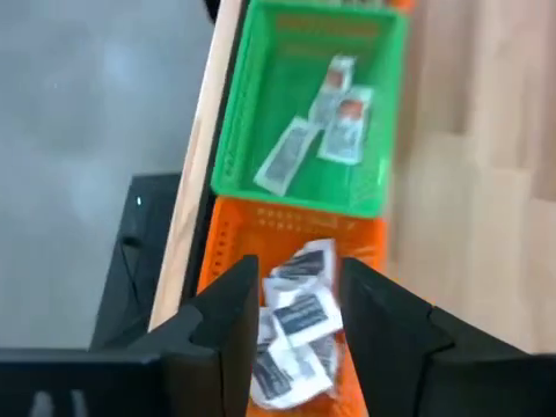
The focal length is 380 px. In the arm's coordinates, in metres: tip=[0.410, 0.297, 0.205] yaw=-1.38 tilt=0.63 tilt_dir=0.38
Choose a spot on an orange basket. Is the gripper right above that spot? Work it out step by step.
Orange basket: pixel (262, 229)
Going straight down, the gripper lands at: (321, 300)
Offset right in the image ≈ -0.045 m
Offset up in the image ≈ 0.056 m
Image right, in the arm's axes = (cos(yaw), sin(yaw)) = (cos(-1.38), sin(-1.38)) = (0.190, -0.982)
Image up, in the arm's axes = (-sin(yaw), cos(yaw)) = (0.982, 0.190)
Move = offset right · image right + offset up · image up = -0.045 · (0.190, -0.982) + 0.056 · (0.982, 0.190) = (0.046, 0.055) m
Target = tip + move = (0.410, 0.297) + (0.046, 0.055) = (0.456, 0.352) m
Length of the move = √(0.046² + 0.055²) = 0.072 m
Lined up (within 0.02 m)? 0.072 ≥ 0.02, so no
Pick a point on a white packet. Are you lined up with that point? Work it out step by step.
White packet: pixel (342, 146)
Going straight down, the gripper lands at: (321, 300)
Offset right in the image ≈ 0.021 m
Offset up in the image ≈ 0.121 m
Image right, in the arm's axes = (cos(yaw), sin(yaw)) = (cos(-1.38), sin(-1.38)) = (0.190, -0.982)
Image up, in the arm's axes = (-sin(yaw), cos(yaw)) = (0.982, 0.190)
Move = offset right · image right + offset up · image up = 0.021 · (0.190, -0.982) + 0.121 · (0.982, 0.190) = (0.123, 0.002) m
Target = tip + move = (0.410, 0.297) + (0.123, 0.002) = (0.533, 0.299) m
Length of the move = √(0.123² + 0.002²) = 0.123 m
Lined up (within 0.02 m)? 0.123 ≥ 0.02, so no
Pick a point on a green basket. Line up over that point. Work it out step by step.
Green basket: pixel (298, 34)
Going straight down, the gripper lands at: (321, 300)
Offset right in the image ≈ -0.010 m
Offset up in the image ≈ 0.206 m
Image right, in the arm's axes = (cos(yaw), sin(yaw)) = (cos(-1.38), sin(-1.38)) = (0.190, -0.982)
Image up, in the arm's axes = (-sin(yaw), cos(yaw)) = (0.982, 0.190)
Move = offset right · image right + offset up · image up = -0.010 · (0.190, -0.982) + 0.206 · (0.982, 0.190) = (0.200, 0.049) m
Target = tip + move = (0.410, 0.297) + (0.200, 0.049) = (0.610, 0.346) m
Length of the move = √(0.200² + 0.049²) = 0.206 m
Already lined up (within 0.02 m)? 0.206 ≥ 0.02, so no
